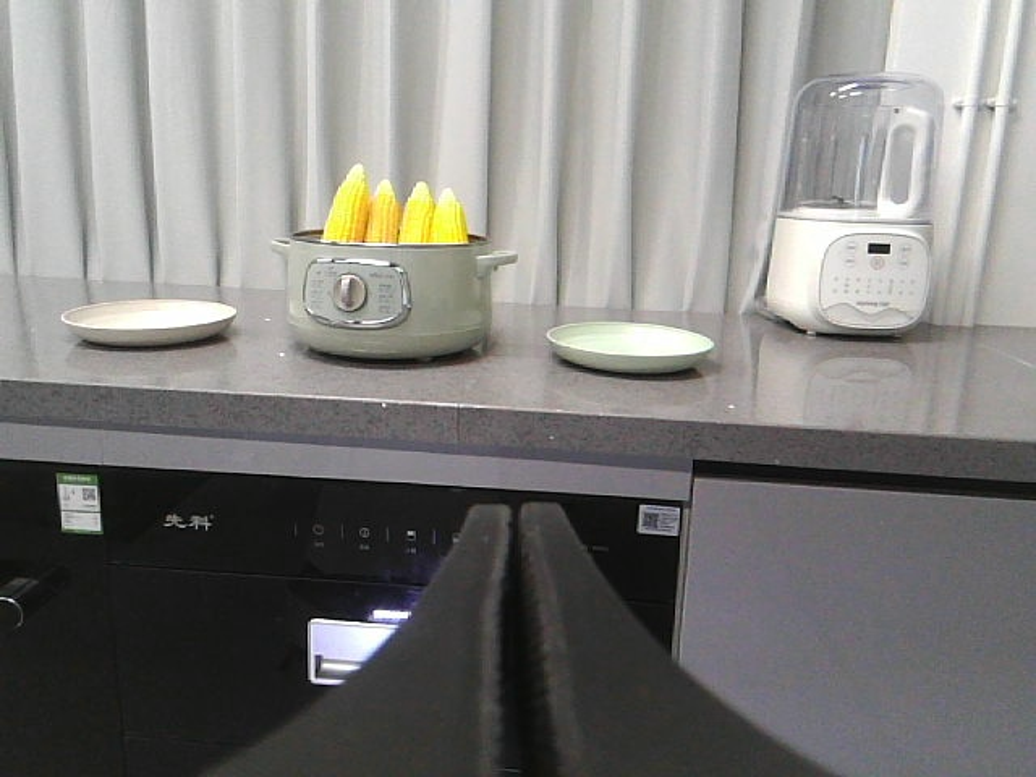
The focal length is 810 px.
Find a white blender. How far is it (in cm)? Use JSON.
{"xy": [850, 250], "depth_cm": 111.0}
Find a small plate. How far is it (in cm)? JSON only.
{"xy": [638, 340], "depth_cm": 102.3}
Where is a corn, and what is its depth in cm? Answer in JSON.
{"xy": [415, 227], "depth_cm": 102.2}
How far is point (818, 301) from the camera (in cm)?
113.5
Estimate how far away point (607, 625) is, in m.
0.084
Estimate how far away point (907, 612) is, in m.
0.786
